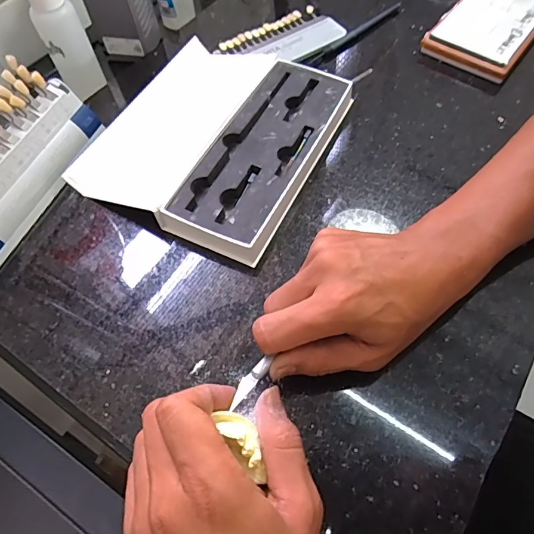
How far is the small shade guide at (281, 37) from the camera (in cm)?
49.2
